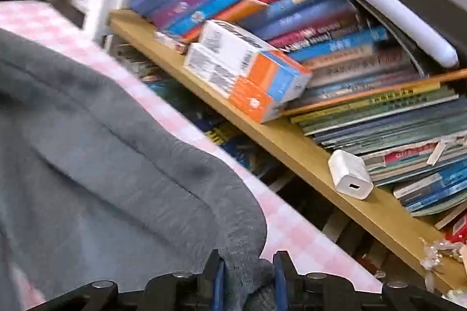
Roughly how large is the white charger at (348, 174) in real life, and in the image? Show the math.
Physical size: about 6.4 cm
Endpoints: (338, 149), (359, 199)
Size in the image = sqrt((359 - 338)^2 + (199 - 149)^2) = 54 px
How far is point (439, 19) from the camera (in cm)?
40.8
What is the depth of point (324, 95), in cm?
46.0
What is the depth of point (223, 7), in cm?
49.9
